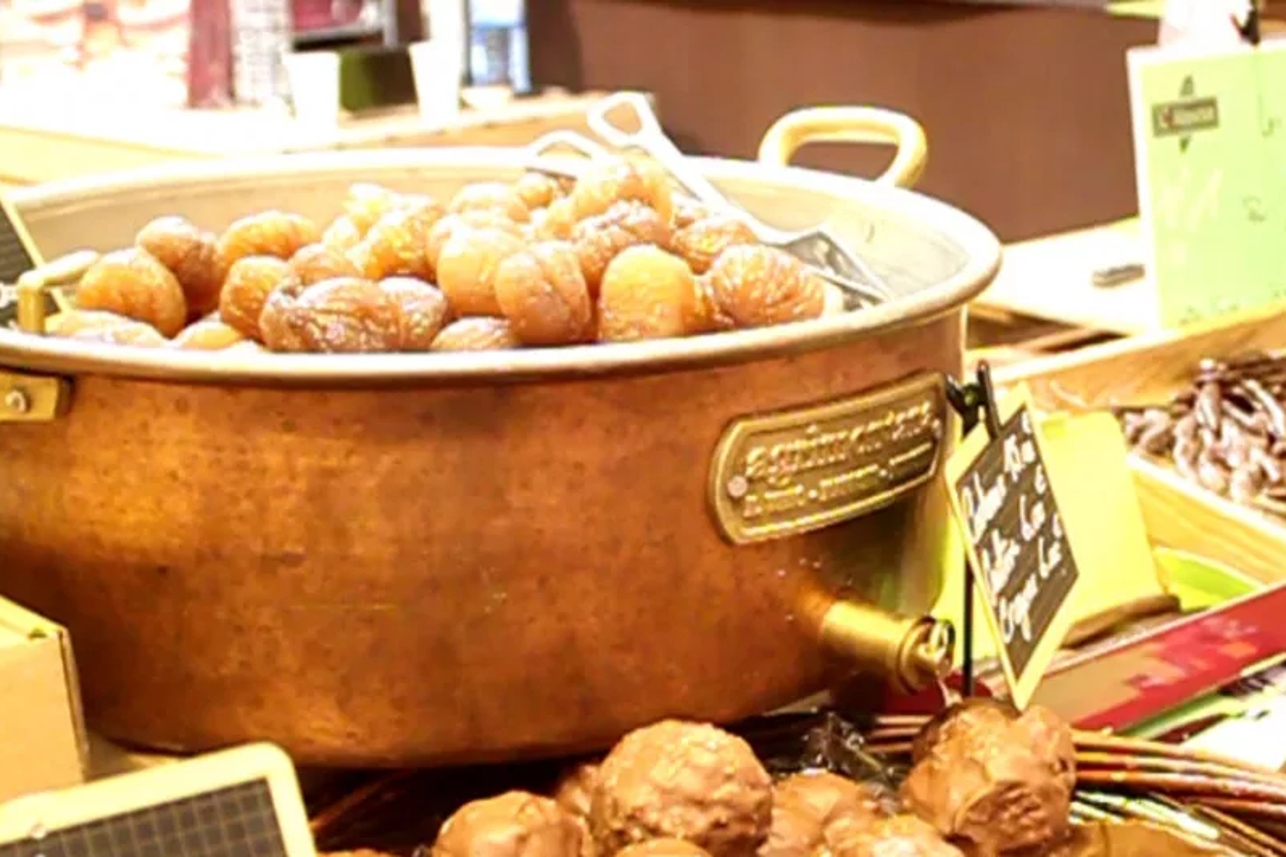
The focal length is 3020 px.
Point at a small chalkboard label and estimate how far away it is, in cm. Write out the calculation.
Position in the image: (1014, 540)
Endpoints: (988, 376), (1028, 695)
Size in the image = sqrt((1028 - 988)**2 + (695 - 376)**2) = 321 px
Physical size ~ 9.7 cm
Distance = focal length * physical size / size in the image = 3020 * 9.7 / 321 = 91.3 cm
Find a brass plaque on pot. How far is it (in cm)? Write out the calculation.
Position in the image: (827, 459)
Endpoints: (713, 503), (951, 414)
Size in the image = sqrt((951 - 713)**2 + (503 - 414)**2) = 254 px
Physical size ~ 7.4 cm
Distance = focal length * physical size / size in the image = 3020 * 7.4 / 254 = 88.0 cm
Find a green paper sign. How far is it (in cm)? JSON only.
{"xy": [1259, 173], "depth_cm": 145.1}
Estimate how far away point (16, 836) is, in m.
0.658
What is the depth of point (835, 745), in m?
0.947
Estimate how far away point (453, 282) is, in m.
0.918
